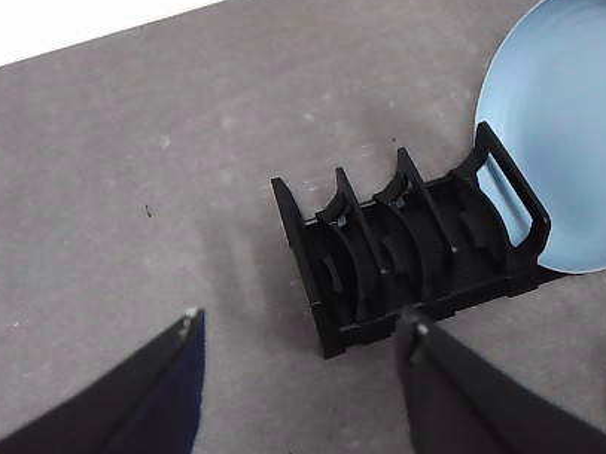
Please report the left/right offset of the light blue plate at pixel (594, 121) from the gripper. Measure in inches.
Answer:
8.2 in right.
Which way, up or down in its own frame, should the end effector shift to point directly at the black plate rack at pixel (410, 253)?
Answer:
Down.
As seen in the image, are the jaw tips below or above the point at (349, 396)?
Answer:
Above.
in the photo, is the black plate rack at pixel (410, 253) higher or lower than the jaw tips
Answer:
Higher.
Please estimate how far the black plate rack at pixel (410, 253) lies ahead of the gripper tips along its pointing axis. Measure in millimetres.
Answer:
Approximately 366 mm.
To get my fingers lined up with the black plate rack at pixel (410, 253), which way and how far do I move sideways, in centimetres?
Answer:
8.5 cm right.
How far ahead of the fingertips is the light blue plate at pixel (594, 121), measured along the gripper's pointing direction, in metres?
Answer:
Approximately 0.357 m.
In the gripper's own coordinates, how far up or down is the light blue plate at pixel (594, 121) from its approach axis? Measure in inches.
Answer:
1.9 in down.
